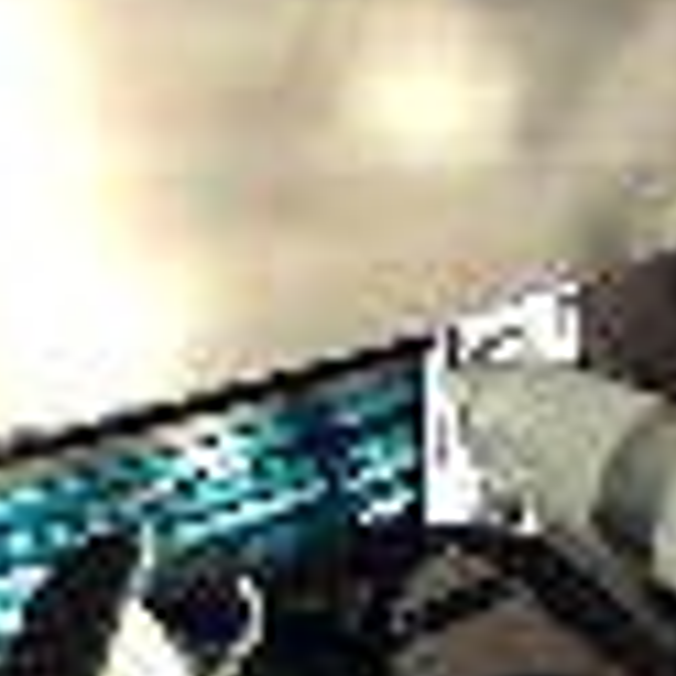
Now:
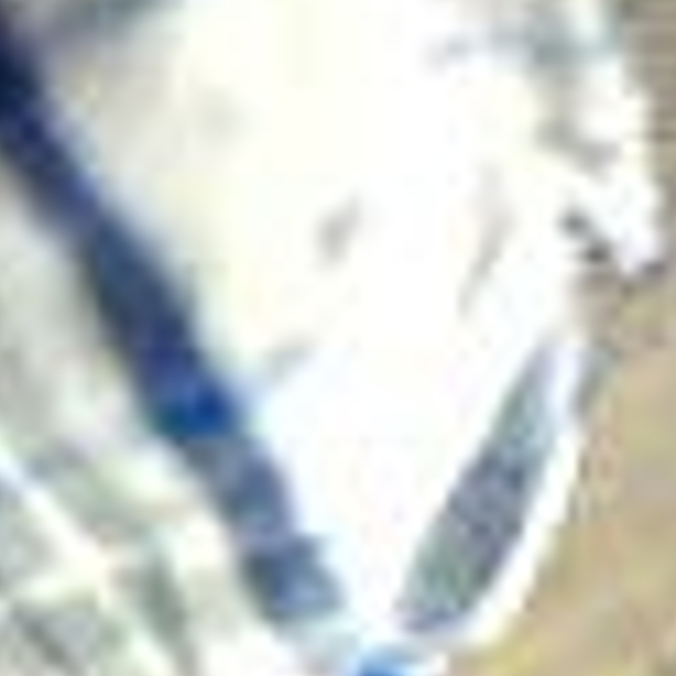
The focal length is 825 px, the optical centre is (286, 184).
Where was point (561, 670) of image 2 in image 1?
[115, 184]
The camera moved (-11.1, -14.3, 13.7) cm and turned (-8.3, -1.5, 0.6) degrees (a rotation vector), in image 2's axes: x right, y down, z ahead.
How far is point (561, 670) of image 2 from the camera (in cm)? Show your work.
In image 1: (115, 184)
Lens distortion: too large to triangulate
Depth by eye ≈ 15.2 cm
